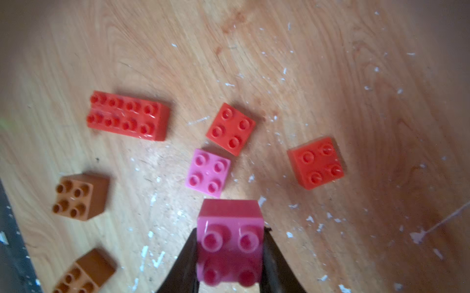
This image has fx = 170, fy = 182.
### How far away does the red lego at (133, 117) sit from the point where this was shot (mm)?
From the viewpoint of this photo, the red lego at (133, 117) is 144 mm away.

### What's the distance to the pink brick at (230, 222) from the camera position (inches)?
The distance between the lens and the pink brick at (230, 222) is 3.0 in.

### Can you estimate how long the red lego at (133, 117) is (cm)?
Judging from the image, the red lego at (133, 117) is about 6.7 cm long.

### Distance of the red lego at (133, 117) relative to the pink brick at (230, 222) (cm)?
The actual distance between the pink brick at (230, 222) and the red lego at (133, 117) is close to 12.2 cm.

